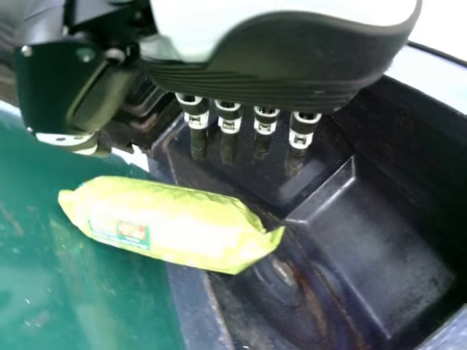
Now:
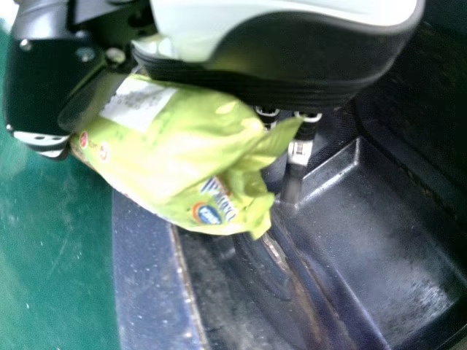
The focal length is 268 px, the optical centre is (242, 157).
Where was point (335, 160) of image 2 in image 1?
[335, 178]
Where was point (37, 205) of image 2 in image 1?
[122, 278]
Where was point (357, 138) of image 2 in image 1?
[352, 156]
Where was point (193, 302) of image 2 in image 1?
[223, 323]
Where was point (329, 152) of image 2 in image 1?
[328, 172]
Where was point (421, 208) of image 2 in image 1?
[410, 215]
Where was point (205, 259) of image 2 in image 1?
[228, 296]
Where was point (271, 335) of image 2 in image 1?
[273, 334]
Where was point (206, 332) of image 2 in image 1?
[231, 337]
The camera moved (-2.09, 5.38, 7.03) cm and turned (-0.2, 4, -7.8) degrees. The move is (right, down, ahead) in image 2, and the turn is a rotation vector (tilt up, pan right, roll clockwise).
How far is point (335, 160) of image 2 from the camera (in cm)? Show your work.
Match in image 1: (335, 178)
Lens distortion: small
Without the rotation = (335, 178) rotated by (0.2, -4, 7.8) degrees = (311, 188)
Disparity in y = 188 - 160 = 28 px
Pixels from centre = 188 - 157 = 31 px
Depth = (focal length * move down - pixels from centre * move ahead) / disparity = (268 * 5.38 - 31 * 7.03) / 28 = (1441.84 - 217.93) / 28 = 1223.91 / 28 = 43.7 cm
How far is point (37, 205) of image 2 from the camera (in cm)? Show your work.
Match in image 1: (122, 278)
Lens distortion: too large to triangulate
Estimated depth ≈ 9.6 cm
